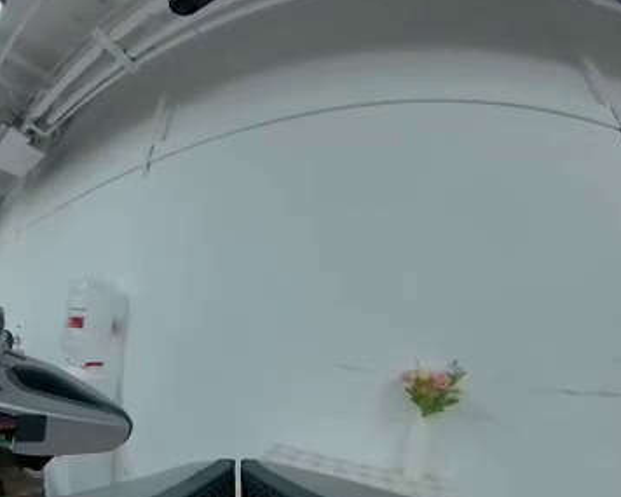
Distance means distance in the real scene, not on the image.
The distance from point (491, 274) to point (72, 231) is 2444 millimetres.
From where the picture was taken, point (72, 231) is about 1529 millimetres away.
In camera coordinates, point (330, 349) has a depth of 824 millimetres.
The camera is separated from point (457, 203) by 912 millimetres.
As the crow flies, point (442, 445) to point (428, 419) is 130 millimetres.
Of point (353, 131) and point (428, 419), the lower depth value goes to point (428, 419).
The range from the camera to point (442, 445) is 633 millimetres.
